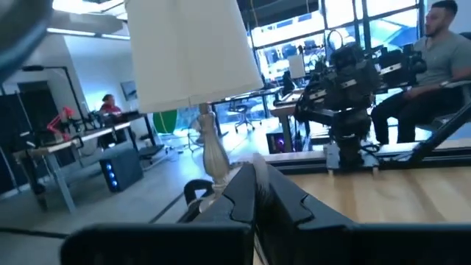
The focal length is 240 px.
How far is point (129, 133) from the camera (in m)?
3.75
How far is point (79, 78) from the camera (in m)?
3.95
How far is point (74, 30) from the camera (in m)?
3.87
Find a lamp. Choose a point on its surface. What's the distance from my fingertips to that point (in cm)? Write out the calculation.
Where the fingertips would meet: pixel (259, 176), depth ≈ 11.0 cm
Lamp: pixel (195, 66), depth ≈ 38.0 cm
Ahead = object depth - fingertip depth = 38.0 - 11.0 = 27.0 cm
Right of the fingertips ≈ -7.7 cm
Down from the fingertips ≈ -12.8 cm
Straight-line distance = √(ahead² + right² + down²) = √(27.0² + (-7.7)² + (-12.8)²) = 30.9 cm
